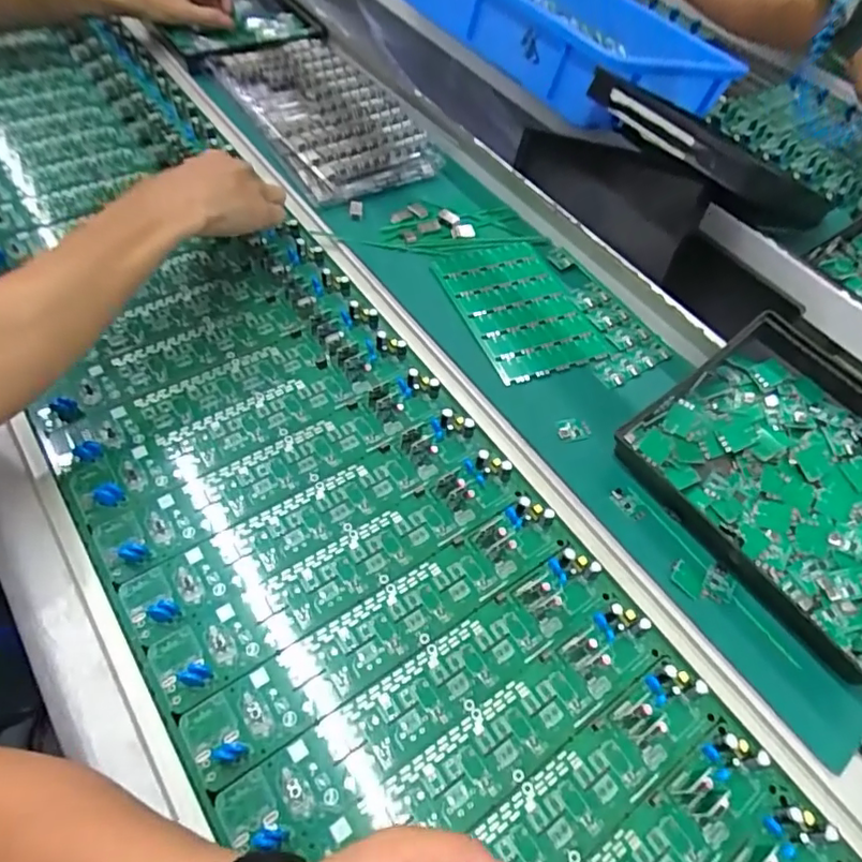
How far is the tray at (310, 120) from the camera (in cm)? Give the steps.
Opposite edges: (206, 62), (439, 167)
Physical size ≈ 30.5 cm
Size in pixels = √((439 - 206)² + (167 - 62)²) = 256 px
Focal length ≈ 600 px
Depth = focal length × physical size / size in pixels = 600 × 30.5 / 256 = 71.5 cm
